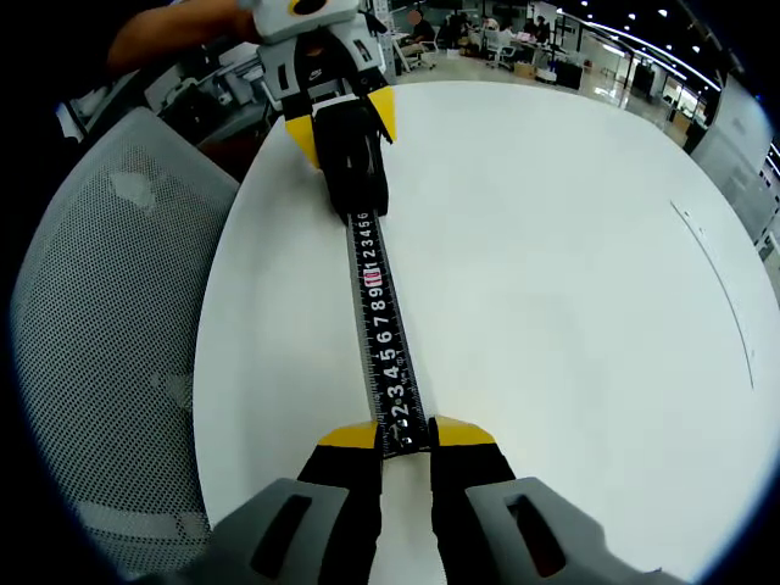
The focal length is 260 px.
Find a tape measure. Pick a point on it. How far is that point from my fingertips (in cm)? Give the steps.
Where the fingertips would meet: at (408, 419), depth ~ 12.5 cm
Tape measure: at (388, 371), depth ~ 13.2 cm
Ahead = object depth - fingertip depth = 13.2 - 12.5 = 0.7 cm
Right of the fingertips ~ -1.1 cm
Down from the fingertips ~ -2.5 cm
Distance = sqrt(ahead**2 + right**2 + down**2) = sqrt(0.7**2 + (-1.1)**2 + (-2.5)**2) = 2.8 cm
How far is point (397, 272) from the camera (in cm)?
17.3
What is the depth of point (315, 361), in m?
0.149
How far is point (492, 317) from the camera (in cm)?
15.1
